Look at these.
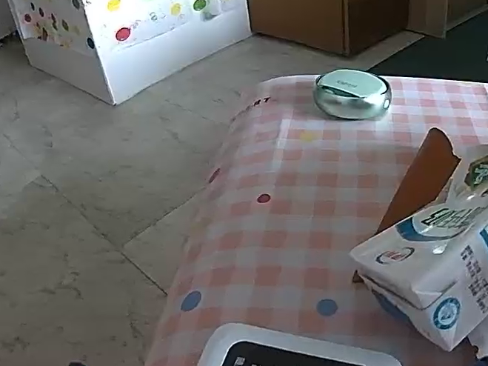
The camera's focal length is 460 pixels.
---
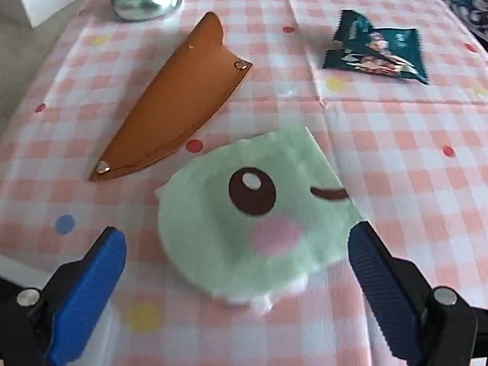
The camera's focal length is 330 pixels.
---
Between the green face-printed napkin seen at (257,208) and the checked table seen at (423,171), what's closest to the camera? The green face-printed napkin is nearer.
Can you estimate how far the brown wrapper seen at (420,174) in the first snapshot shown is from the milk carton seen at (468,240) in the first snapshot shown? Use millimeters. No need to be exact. approx 126 mm
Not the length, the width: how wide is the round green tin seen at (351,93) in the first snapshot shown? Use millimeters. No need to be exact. Looks like 67 mm.
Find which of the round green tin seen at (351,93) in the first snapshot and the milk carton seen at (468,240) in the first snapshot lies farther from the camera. Probably the round green tin.
